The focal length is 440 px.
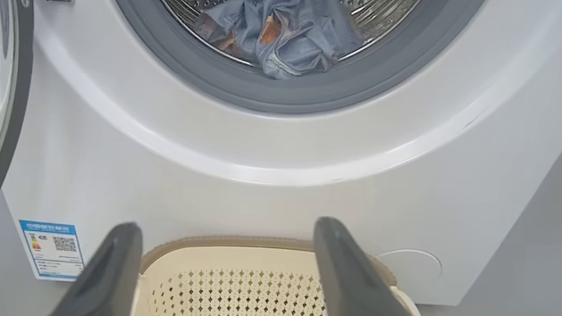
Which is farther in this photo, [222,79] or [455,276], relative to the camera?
[455,276]

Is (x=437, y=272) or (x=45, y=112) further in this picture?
(x=437, y=272)

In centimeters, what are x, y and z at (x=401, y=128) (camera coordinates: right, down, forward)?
(11.5, -2.7, 42.7)

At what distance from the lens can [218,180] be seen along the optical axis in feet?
1.434

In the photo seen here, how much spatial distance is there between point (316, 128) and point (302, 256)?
15.6cm

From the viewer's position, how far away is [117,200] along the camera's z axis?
0.446 meters

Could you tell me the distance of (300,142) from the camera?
0.435 meters

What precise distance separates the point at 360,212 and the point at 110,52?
29.9 cm

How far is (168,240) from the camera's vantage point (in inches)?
19.15

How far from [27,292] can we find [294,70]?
1.462 feet

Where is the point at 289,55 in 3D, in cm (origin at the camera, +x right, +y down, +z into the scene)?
(0.8, -10.5, 44.7)

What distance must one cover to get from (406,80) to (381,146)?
7.1 centimetres

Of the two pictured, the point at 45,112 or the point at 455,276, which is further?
the point at 455,276

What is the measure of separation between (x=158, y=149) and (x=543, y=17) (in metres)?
0.353

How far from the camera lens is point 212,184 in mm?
438

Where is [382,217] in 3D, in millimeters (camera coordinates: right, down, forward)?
(109, 65, 477)

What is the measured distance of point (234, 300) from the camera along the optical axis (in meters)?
0.523

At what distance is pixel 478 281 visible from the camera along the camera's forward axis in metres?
0.651

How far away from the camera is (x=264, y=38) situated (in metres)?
0.449

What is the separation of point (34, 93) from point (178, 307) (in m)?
0.292

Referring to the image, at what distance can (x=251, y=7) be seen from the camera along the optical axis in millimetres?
461
